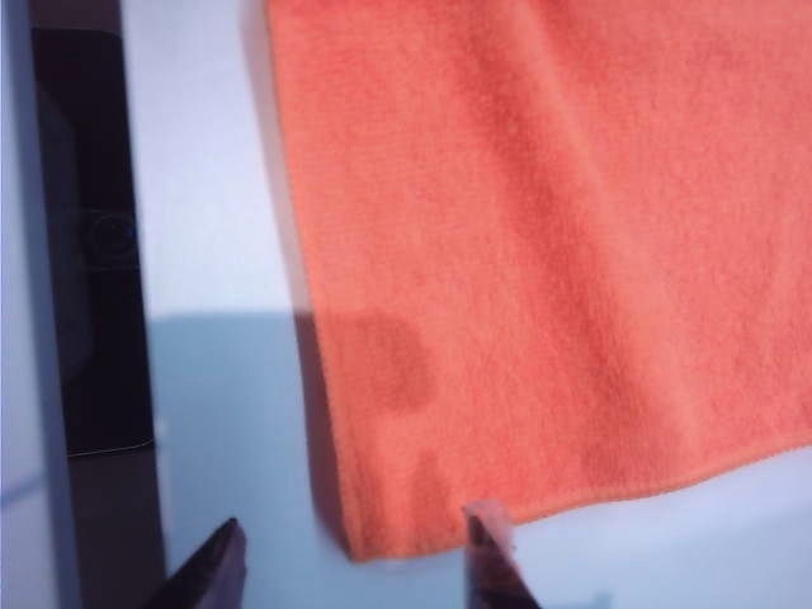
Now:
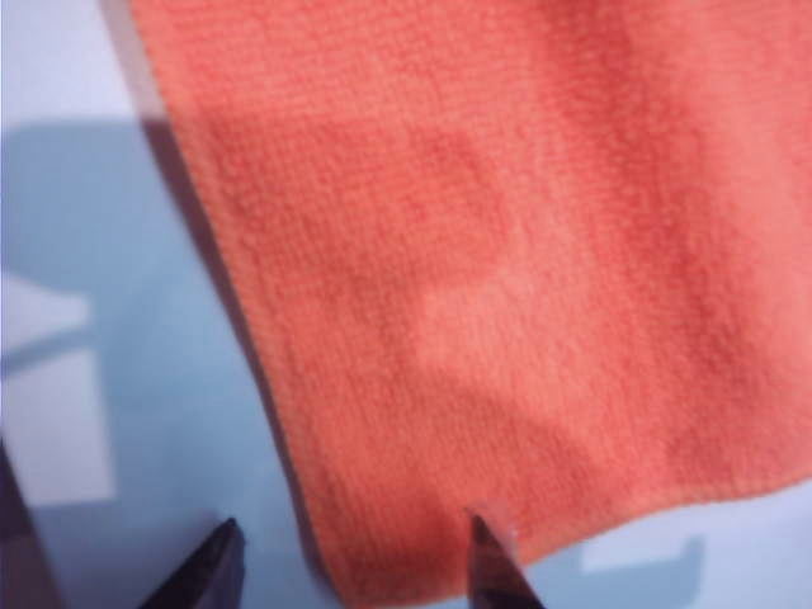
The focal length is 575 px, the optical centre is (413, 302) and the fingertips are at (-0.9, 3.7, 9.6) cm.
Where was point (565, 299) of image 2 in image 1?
[513, 347]
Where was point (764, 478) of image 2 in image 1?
[646, 481]
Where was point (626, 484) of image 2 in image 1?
[554, 483]
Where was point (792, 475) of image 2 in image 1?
[665, 479]
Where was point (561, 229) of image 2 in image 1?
[512, 301]
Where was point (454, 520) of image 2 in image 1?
[434, 498]
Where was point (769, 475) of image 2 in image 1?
[650, 478]
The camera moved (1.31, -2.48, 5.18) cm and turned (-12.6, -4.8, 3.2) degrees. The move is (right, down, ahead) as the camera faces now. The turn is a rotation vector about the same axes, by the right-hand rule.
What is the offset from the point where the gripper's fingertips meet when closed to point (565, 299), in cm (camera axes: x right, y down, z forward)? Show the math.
Match in image 1: (513, 347)
Lens distortion: small
Without the rotation = (513, 347) rotated by (12.6, 4.8, -3.2) degrees = (564, 212)
Disparity in y = 212 - 299 = -87 px
Pixels from centre = 212 - 302 = -90 px
Depth = (focal length * move down - pixels from centre * move ahead) / disparity = (575 * (-2.48) - (-90) * 5.18) / (-87) = (-1426 - (-466.2)) / (-87) = -959.8 / (-87) = 11.0 cm
Right of the camera = (x - centre x) * depth / focal length = (565 - 413) * 11.0 / 575 = 2.9 cm
Down from the camera = (y - centre y) * depth / focal length = (299 - 302) * 11.0 / 575 = -0.1 cm
From the fingertips = (right, down, depth) - fingertips = (2.9, -0.1, 11.0) - (-0.9, 3.7, 9.6) = (3.8, -3.8, 1.4) cm
Between the fingers? no
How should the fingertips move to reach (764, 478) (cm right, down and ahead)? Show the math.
Match in image 1: (646, 481)
Lens distortion: small
Without the rotation = (646, 481) rotated by (12.6, 4.8, -3.2) degrees = (700, 339)
Disparity in y = 339 - 478 = -139 px
Pixels from centre = 339 - 302 = 37 px
Depth = (focal length * move down - pixels from centre * move ahead) / disparity = (575 * (-2.48) - 37 * 5.18) / (-139) = (-1426 - 191.66) / (-139) = -1617.66 / (-139) = 11.6 cm
Right of the camera = (x - centre x) * depth / focal length = (764 - 413) * 11.6 / 575 = 7.1 cm
Down from the camera = (y - centre y) * depth / focal length = (478 - 302) * 11.6 / 575 = 3.6 cm
From the fingertips = (right, down, depth) - fingertips = (7.1, 3.6, 11.6) - (-0.9, 3.7, 9.6) = (8.0, -0.1, 2.0) cm
Between the fingers? no
